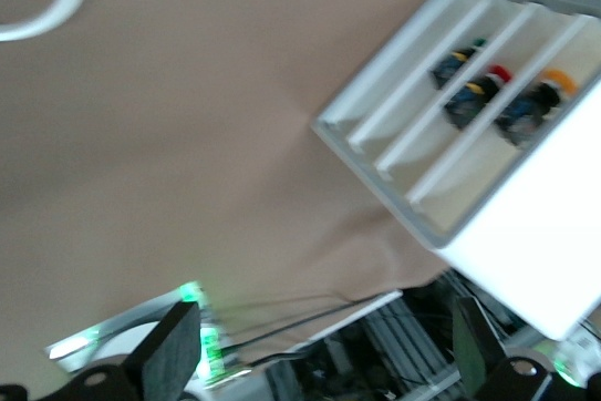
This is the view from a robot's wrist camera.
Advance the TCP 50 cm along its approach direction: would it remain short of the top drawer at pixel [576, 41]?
No
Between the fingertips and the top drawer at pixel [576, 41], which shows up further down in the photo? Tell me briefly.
The fingertips are further down in the photo.
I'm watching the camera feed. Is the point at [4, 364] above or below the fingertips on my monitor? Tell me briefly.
The point at [4, 364] appears below the fingertips in the 2D image.
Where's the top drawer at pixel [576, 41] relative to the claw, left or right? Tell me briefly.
The lateral correction needed for the top drawer at pixel [576, 41] is to the right.
